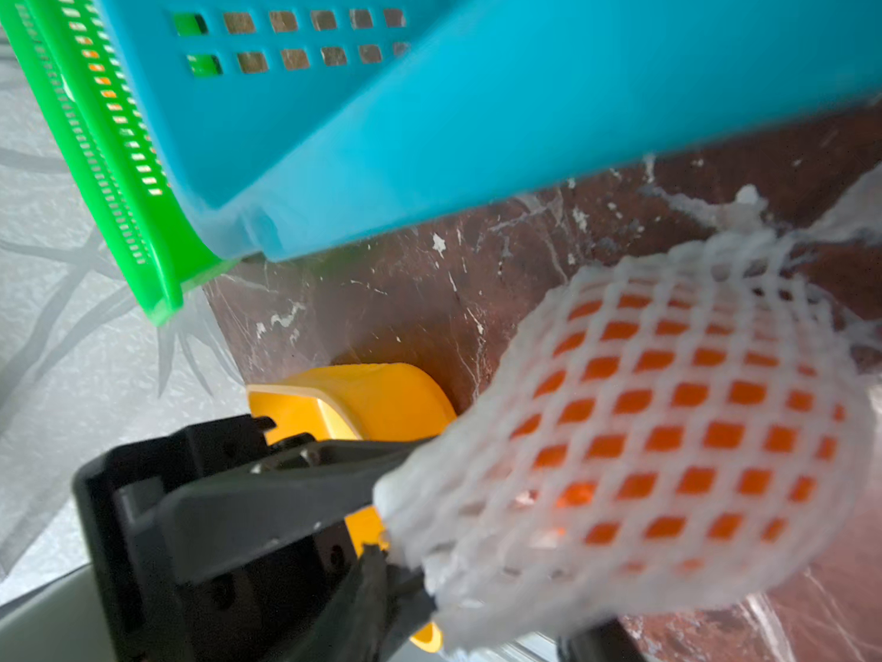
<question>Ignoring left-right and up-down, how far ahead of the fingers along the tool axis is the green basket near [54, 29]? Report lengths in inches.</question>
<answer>8.0 in</answer>
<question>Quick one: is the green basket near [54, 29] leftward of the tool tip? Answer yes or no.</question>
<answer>yes</answer>
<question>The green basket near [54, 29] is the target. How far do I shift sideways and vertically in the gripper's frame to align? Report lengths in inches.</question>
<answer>left: 9.1 in; up: 5.2 in</answer>
